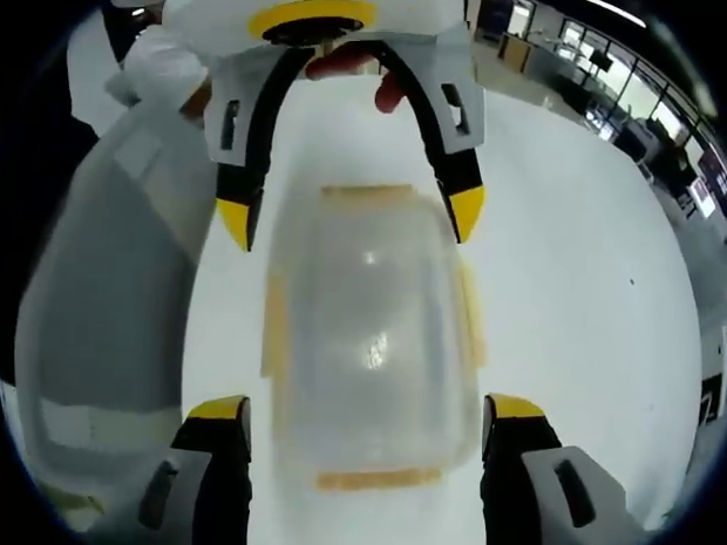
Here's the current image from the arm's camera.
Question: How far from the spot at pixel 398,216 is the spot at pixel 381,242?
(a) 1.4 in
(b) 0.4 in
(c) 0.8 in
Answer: a

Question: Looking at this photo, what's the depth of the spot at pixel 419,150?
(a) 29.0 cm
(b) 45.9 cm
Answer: a

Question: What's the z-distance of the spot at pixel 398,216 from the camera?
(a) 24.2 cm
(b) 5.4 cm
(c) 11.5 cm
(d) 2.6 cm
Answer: a

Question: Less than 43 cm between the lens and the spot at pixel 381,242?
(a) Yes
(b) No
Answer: a

